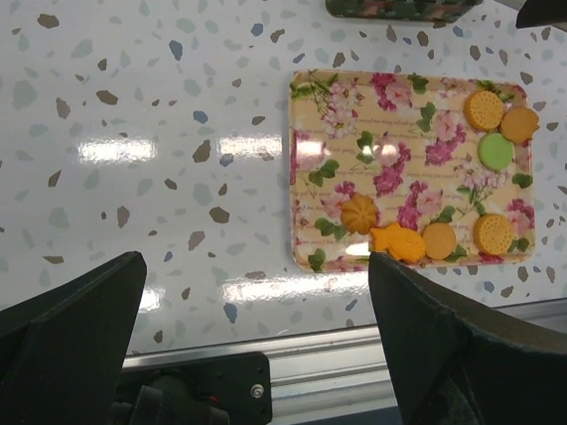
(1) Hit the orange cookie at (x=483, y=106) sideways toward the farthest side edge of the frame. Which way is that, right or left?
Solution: left
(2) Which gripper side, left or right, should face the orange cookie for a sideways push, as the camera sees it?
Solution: right
